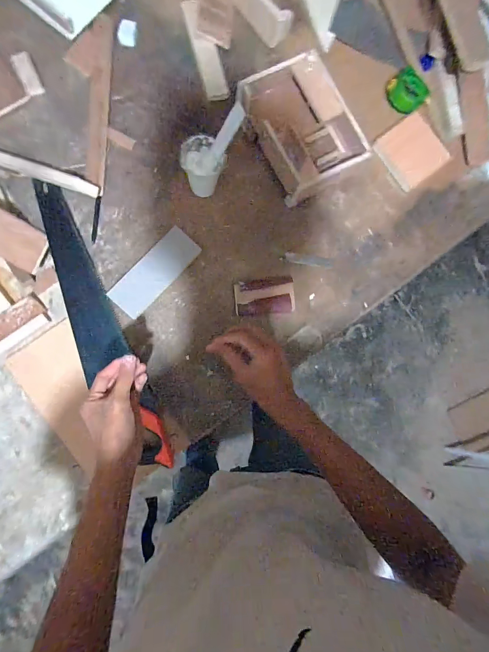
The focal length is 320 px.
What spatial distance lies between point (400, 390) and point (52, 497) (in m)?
1.466

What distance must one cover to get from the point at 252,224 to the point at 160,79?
31.7 cm

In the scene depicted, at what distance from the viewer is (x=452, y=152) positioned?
0.650 metres

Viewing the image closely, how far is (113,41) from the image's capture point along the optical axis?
58.2 centimetres

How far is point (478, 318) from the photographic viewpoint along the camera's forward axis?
1.552m

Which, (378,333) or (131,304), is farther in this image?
(378,333)

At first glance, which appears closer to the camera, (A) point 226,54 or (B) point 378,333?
(A) point 226,54

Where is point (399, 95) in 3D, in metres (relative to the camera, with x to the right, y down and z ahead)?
(0.304, -0.451, 0.630)

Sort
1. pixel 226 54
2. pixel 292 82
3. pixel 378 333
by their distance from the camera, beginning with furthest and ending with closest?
pixel 378 333, pixel 226 54, pixel 292 82

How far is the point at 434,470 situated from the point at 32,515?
1.636 metres

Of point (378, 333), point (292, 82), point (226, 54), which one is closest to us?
point (292, 82)

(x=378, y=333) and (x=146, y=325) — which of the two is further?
(x=378, y=333)

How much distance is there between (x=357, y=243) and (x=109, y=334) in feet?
1.593

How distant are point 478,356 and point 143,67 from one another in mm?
1752

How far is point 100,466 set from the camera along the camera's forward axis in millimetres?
388

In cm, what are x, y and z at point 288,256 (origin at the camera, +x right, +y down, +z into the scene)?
(8.1, -12.7, 59.4)

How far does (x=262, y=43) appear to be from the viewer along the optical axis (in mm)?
624

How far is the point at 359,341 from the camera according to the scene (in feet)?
4.978

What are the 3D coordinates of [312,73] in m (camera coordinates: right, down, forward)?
(0.112, -0.417, 0.531)

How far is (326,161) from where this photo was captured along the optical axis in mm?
542

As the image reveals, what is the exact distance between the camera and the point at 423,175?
2.061 ft

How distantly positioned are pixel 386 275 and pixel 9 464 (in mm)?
781

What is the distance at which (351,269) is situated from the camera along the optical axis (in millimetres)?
617
